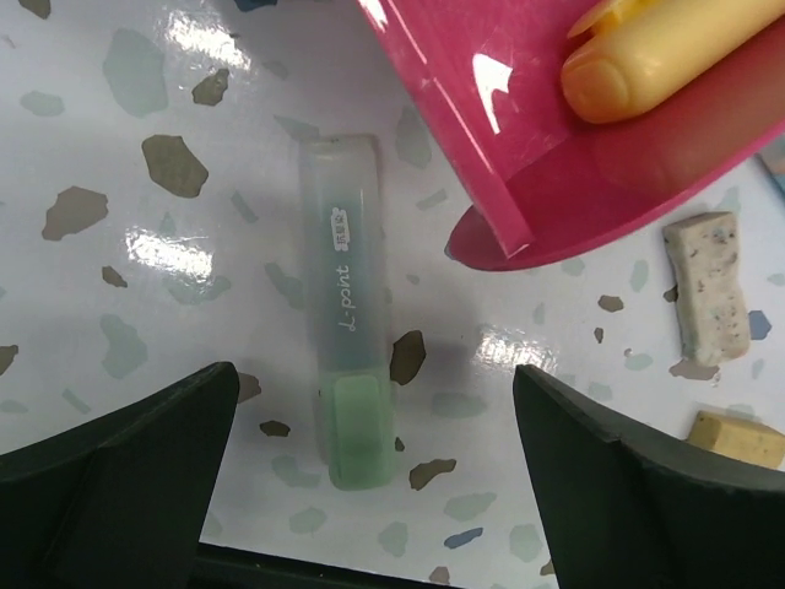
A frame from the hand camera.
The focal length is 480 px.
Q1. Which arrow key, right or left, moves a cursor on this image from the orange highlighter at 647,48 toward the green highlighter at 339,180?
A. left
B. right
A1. A

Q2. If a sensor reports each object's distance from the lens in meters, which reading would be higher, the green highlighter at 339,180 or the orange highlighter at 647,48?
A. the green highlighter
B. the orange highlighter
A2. A

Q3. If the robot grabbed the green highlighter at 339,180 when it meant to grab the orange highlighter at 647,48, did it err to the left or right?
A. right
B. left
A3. B

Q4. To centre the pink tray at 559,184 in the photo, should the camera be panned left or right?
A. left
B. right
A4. B

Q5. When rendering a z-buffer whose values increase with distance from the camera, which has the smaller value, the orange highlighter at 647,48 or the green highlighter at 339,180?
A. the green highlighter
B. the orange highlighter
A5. B

